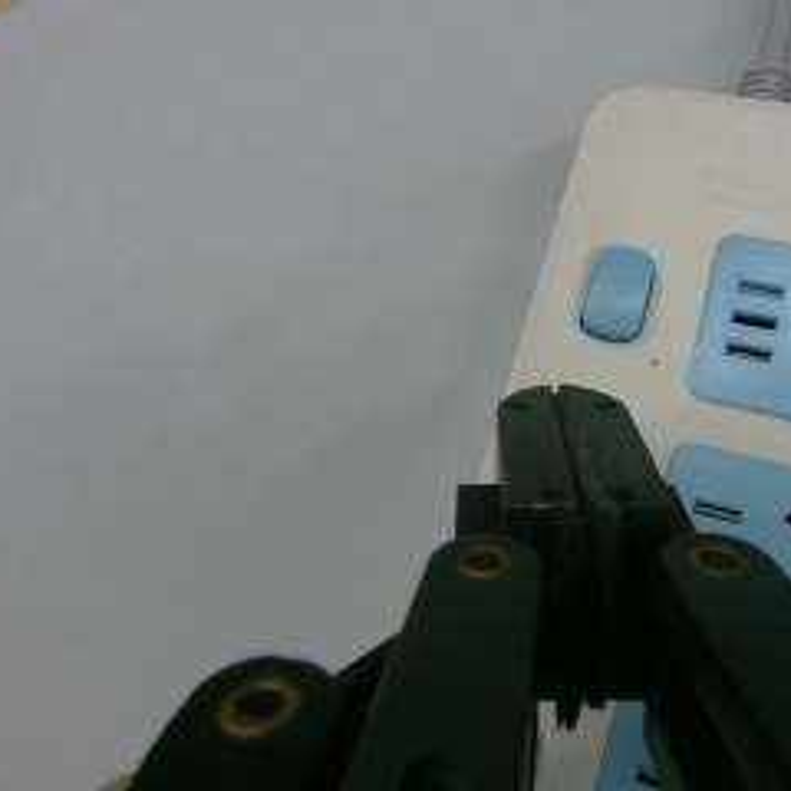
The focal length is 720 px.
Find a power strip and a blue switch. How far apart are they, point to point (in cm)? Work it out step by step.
Power strip: at (733, 304), depth ≈ 13.1 cm
Blue switch: at (621, 271), depth ≈ 13.5 cm
Gap across the image ≈ 2.1 cm
Depth gap = 13.5 − 13.1 = 0.4 cm
Distance = √(gap across the image² + depth gap²) = √(2.1² + 0.4²) = 2.1 cm
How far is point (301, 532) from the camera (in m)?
0.16
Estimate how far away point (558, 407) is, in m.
0.10
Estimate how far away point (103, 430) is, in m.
0.17
